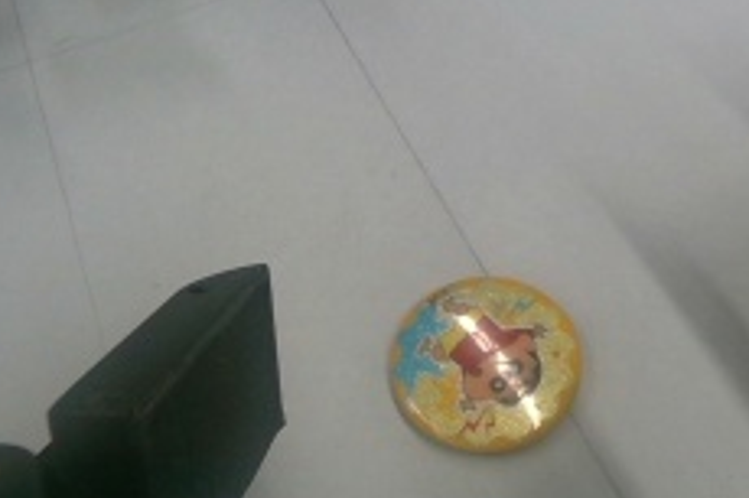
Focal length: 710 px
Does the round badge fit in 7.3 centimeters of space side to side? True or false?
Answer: True.
